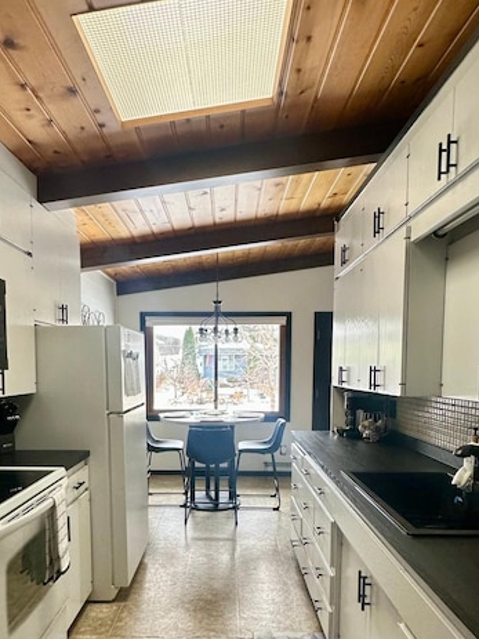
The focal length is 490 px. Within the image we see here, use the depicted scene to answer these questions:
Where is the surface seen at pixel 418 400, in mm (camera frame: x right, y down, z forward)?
(1058, 509, 2923)

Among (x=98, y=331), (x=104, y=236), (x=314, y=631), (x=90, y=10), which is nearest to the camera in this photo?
(x=90, y=10)

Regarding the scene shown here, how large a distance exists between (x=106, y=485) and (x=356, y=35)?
245 centimetres

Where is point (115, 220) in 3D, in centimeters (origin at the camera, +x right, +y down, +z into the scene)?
(-100, -74, 405)

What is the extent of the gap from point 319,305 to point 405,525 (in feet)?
16.6

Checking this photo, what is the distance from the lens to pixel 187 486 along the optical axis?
4.64 m

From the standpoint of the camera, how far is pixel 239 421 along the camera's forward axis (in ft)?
17.1

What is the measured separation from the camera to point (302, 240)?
18.1ft

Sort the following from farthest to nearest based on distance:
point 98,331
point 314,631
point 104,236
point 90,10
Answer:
point 104,236 → point 98,331 → point 314,631 → point 90,10

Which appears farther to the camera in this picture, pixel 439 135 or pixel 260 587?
pixel 260 587

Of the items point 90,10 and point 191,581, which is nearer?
point 90,10

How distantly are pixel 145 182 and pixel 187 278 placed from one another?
3.42 metres

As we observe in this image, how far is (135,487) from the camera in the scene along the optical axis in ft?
9.94

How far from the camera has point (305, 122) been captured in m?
2.80

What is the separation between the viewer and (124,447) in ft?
9.29

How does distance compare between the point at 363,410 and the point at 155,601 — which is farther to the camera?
the point at 363,410

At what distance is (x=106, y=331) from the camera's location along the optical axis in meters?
2.87

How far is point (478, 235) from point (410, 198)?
0.37 metres

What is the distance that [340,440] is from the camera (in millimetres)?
3226

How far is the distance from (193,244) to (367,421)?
2410mm

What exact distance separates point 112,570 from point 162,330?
13.0ft

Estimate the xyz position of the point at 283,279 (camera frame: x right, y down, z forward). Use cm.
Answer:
(54, -43, 642)

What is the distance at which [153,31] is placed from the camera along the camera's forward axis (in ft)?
6.29
